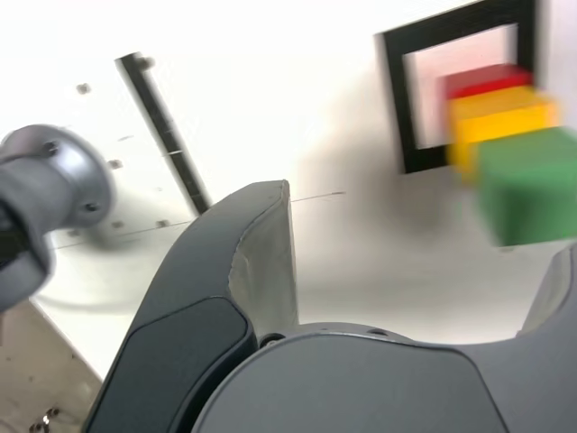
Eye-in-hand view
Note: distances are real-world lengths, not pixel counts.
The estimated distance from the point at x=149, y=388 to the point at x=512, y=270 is 34.2 centimeters.
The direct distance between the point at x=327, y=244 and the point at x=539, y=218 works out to 19.1 centimeters.
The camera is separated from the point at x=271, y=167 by 29.7 centimeters.
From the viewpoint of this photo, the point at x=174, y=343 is 6.7 centimeters away.
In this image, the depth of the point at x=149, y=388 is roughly 6.1 centimeters.
